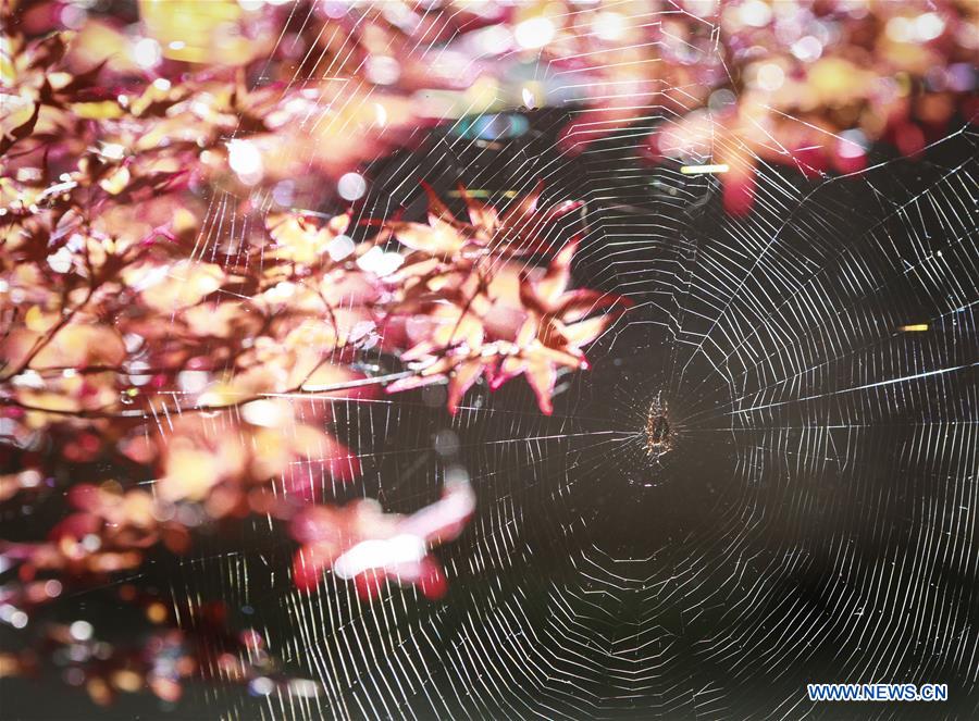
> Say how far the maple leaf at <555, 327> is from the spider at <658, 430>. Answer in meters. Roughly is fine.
~0.04 m
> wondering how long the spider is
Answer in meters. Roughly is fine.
~0.02 m
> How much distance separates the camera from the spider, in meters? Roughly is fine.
~0.29 m
